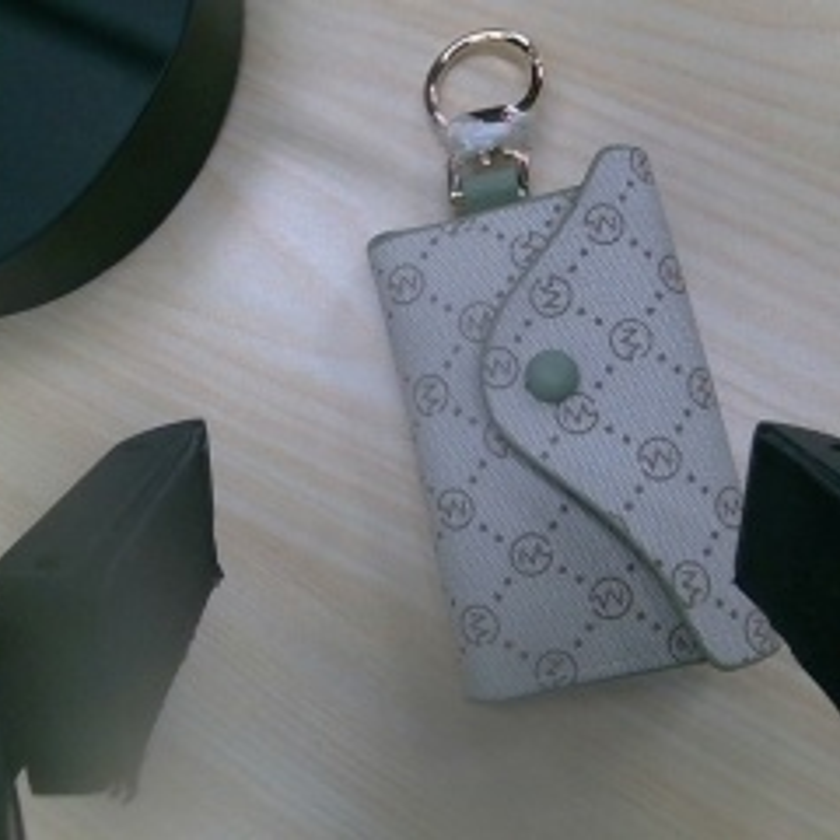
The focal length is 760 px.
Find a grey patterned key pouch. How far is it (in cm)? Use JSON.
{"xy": [572, 442], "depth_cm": 14.9}
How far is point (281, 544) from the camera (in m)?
0.181
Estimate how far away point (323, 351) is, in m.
0.183
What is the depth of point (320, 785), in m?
0.176
